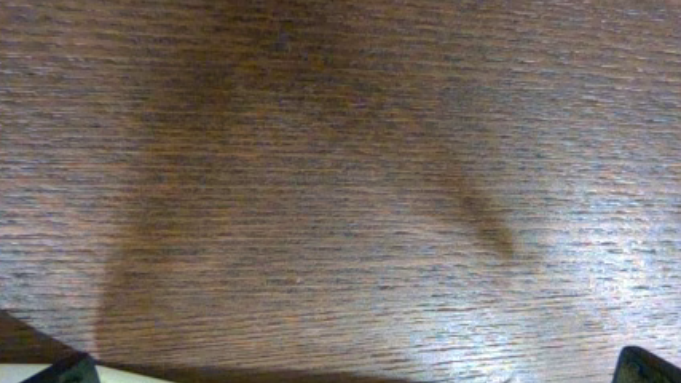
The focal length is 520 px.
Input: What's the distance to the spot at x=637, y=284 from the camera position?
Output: 11.3 centimeters.
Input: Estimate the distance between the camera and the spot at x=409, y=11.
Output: 8.5 centimeters.
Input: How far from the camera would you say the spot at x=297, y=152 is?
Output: 9.2 centimeters.
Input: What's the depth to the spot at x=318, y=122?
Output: 9.0 centimeters.
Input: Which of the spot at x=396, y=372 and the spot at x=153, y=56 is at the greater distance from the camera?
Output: The spot at x=396, y=372.
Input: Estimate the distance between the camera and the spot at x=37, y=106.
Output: 8.4 centimeters.
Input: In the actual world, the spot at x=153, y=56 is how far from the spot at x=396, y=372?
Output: 8.0 centimeters.
